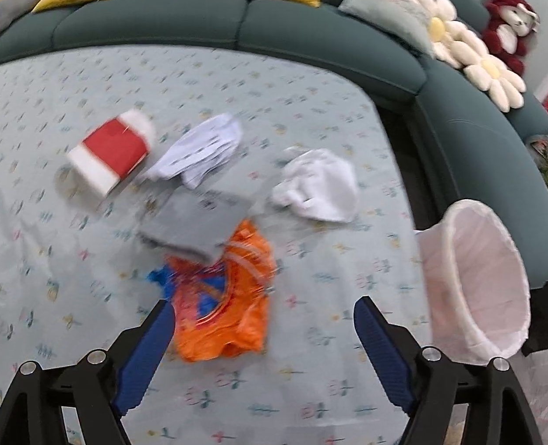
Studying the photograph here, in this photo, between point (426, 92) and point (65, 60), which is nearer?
point (65, 60)

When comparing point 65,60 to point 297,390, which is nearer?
point 297,390

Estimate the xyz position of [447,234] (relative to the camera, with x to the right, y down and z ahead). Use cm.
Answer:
(21.2, 1.4, 28.1)

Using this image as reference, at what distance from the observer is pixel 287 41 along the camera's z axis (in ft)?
2.347

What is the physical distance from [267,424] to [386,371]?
0.152 meters

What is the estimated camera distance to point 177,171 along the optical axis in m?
0.232

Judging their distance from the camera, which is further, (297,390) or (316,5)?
(316,5)

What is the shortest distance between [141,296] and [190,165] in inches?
5.11

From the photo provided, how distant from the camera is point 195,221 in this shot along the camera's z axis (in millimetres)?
211

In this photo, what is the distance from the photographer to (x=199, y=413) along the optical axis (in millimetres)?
167

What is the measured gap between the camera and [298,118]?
1.168 ft

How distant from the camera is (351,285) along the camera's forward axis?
25.3cm

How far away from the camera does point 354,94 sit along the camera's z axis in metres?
0.437

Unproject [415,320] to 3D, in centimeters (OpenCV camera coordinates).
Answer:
(15.4, 10.5, 24.9)

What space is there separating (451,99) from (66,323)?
43.95 inches

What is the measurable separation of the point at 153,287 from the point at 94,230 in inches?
3.30

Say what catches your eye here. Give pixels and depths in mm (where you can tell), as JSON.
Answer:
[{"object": "table", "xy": [21, 214]}, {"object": "orange wrapper", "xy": [224, 297], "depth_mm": 205}]

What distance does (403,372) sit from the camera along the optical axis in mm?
68
